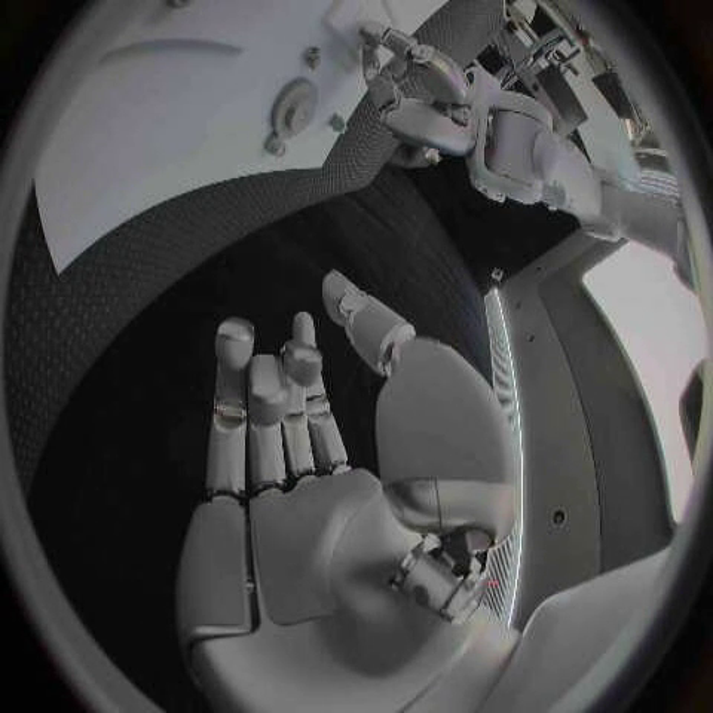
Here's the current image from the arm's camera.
Please tell me the depth of the spot at pixel (294, 201) as seen from the camera.
A: 13.7in
B: 20.8in
C: 31.7in
D: 9.0in
=> A
Please tell me the depth of the spot at pixel (229, 180) as seen from the camera.
A: 23.7in
B: 12.6in
C: 6.7in
=> C
Please tell me the depth of the spot at pixel (226, 211) as seen from the camera.
A: 5.1in
B: 3.2in
C: 12.7in
D: 8.0in
=> D
Please tell me the depth of the spot at pixel (358, 137) as seen from the camera.
A: 3.2in
B: 12.9in
C: 6.4in
=> B
Please tell me the depth of the spot at pixel (343, 186) as seen from the camera.
A: 19.5in
B: 36.9in
=> A
Please tell me the depth of the spot at pixel (337, 205) as seen from the camera.
A: 46.9in
B: 26.3in
=> A
How far would I have to move to get from the spot at pixel (343, 186) to the spot at pixel (294, 201) in a straight line?
A: 3.5in
B: 5.6in
C: 14.0in
D: 8.8in
=> D
